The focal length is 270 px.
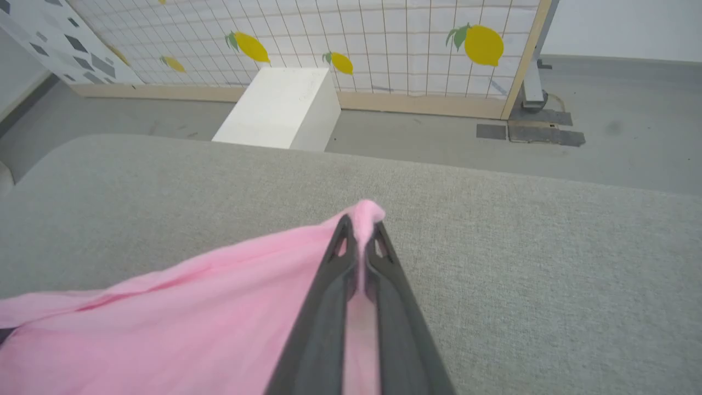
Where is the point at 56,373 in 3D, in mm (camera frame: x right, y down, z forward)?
(-208, 125, 176)

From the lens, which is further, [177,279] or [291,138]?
[291,138]

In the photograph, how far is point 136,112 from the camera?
3.474ft

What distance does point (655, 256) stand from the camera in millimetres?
175

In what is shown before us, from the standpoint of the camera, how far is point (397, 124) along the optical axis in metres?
0.770

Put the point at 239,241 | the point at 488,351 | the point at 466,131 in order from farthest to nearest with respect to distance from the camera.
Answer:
1. the point at 466,131
2. the point at 239,241
3. the point at 488,351

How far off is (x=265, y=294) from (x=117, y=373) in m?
0.112

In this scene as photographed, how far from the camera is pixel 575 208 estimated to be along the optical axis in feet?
0.680

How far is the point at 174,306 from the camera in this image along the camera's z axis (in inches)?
7.14

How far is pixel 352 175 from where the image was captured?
0.259 metres

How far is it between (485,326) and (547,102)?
759 mm

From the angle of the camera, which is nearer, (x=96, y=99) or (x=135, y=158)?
(x=135, y=158)

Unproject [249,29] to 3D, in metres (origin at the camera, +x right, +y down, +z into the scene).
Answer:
(-0.261, -0.426, 0.686)

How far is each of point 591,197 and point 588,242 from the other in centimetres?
4.8

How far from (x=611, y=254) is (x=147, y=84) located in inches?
52.85

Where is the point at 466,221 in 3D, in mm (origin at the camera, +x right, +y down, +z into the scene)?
(90, 20, 212)

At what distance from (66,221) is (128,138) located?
0.137 meters

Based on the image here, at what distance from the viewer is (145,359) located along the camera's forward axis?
0.171 m

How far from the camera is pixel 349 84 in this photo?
748 mm

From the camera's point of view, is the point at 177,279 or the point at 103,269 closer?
the point at 177,279

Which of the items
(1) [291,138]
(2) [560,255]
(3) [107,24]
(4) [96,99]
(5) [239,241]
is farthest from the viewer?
(4) [96,99]

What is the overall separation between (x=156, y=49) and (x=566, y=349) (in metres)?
1.144

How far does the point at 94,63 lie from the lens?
38.22 inches
